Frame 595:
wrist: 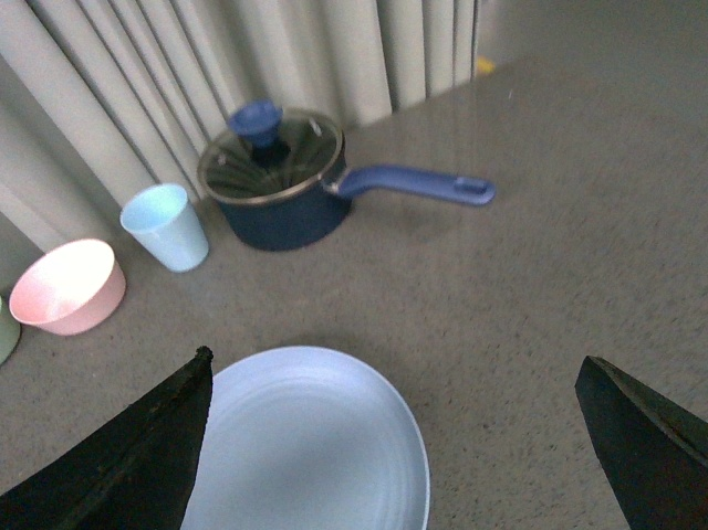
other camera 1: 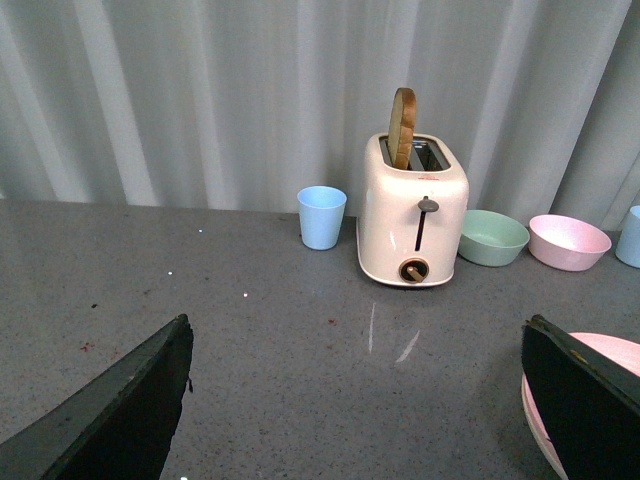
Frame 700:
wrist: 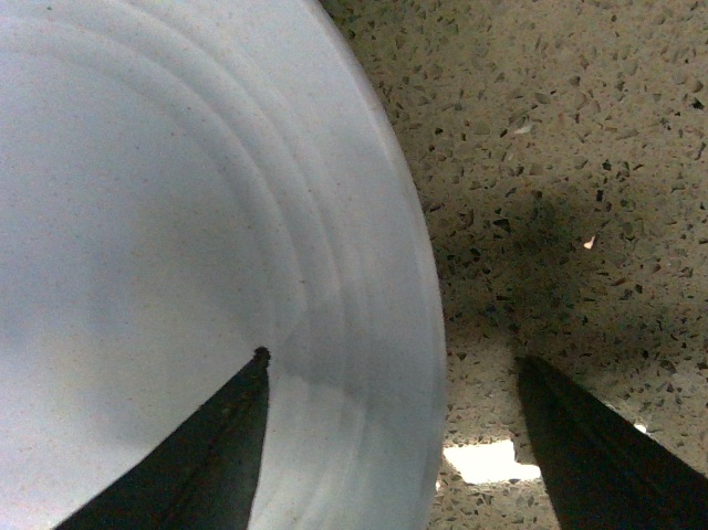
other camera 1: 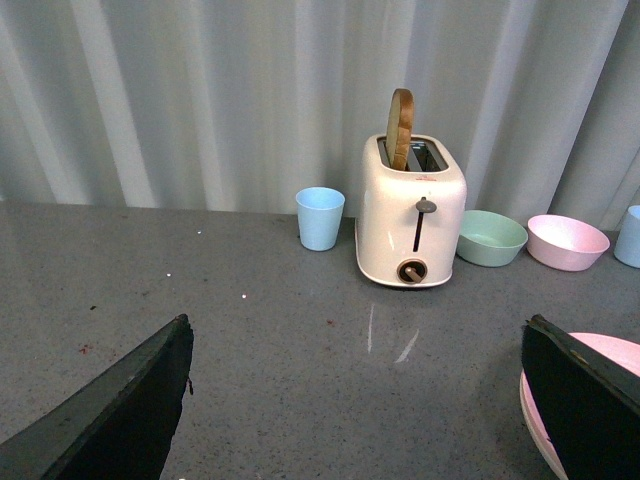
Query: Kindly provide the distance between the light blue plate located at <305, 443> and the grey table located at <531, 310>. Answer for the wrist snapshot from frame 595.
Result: 23.7 cm
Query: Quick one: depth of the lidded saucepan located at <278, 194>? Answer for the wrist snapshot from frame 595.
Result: 44.8 cm
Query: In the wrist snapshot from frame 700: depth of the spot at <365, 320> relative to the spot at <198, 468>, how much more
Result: 3.1 cm
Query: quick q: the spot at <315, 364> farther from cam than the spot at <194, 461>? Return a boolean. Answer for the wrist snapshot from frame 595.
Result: True
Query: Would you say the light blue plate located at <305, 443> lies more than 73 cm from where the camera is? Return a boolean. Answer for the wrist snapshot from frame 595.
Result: False
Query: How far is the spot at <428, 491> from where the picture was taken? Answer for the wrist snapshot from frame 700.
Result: 8.9 cm
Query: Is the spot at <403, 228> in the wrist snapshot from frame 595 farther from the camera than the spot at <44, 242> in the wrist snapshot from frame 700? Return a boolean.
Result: True
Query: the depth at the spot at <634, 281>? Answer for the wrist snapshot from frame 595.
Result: 40.8 cm
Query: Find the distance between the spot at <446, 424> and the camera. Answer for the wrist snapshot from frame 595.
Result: 35.7 cm
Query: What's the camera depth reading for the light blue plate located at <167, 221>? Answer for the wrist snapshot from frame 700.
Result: 11.1 cm
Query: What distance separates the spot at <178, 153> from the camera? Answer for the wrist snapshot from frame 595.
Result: 56.1 cm
